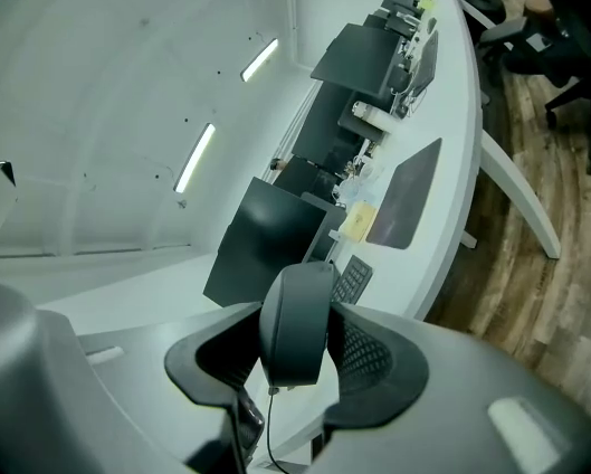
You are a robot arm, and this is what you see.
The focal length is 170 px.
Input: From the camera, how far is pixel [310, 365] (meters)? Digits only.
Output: 0.079
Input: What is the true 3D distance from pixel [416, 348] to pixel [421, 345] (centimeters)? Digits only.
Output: 0.3
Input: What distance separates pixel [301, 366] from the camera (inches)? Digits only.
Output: 3.1
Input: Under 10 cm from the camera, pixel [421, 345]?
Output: yes
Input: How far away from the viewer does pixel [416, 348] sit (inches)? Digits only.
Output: 2.0
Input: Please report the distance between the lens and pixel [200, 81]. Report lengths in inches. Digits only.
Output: 66.1
